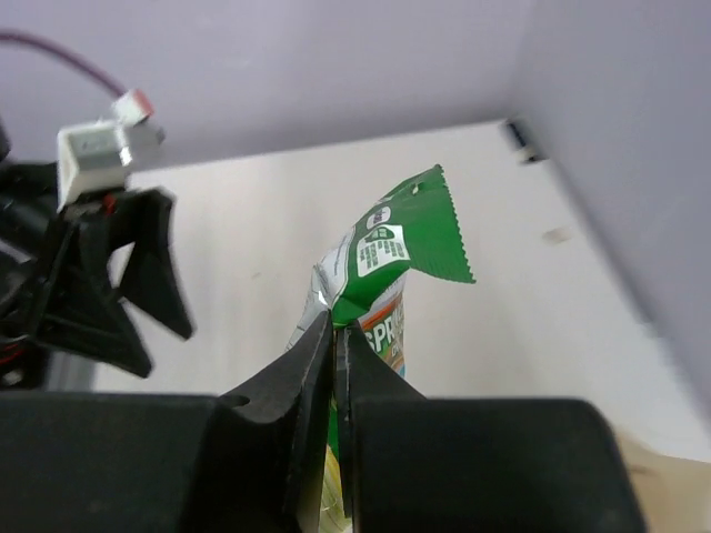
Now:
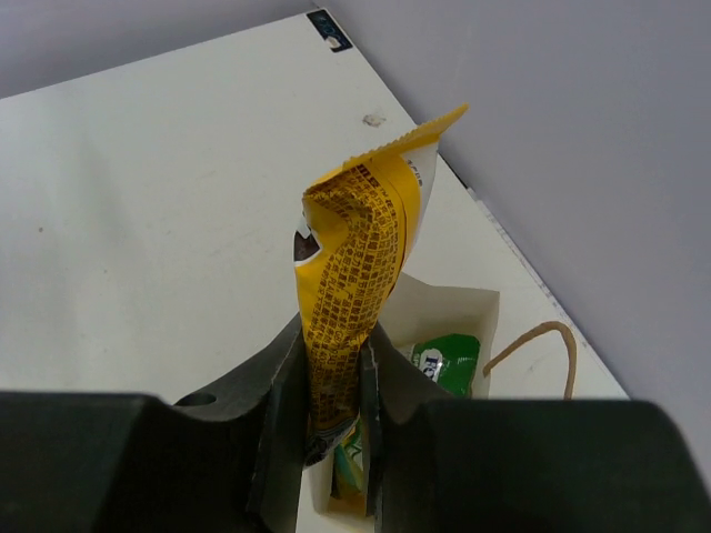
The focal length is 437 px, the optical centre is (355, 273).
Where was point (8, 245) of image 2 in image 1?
[233, 284]
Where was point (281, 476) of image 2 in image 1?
on the gripper
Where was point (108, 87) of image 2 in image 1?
[326, 161]
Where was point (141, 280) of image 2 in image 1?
hidden
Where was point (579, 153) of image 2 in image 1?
out of view
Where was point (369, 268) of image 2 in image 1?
moved
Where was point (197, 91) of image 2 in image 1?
[399, 178]
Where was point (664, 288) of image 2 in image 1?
out of view
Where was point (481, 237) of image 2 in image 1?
[657, 377]
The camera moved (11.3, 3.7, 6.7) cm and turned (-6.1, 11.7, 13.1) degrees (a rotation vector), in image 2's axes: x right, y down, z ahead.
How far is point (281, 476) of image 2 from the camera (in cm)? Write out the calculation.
In image 1: it moves with the camera, so can't triangulate
Depth by eye ≈ 7.2 cm
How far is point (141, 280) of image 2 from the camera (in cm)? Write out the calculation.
In image 1: hidden, so can't triangulate
Depth by eye ≈ 48.6 cm
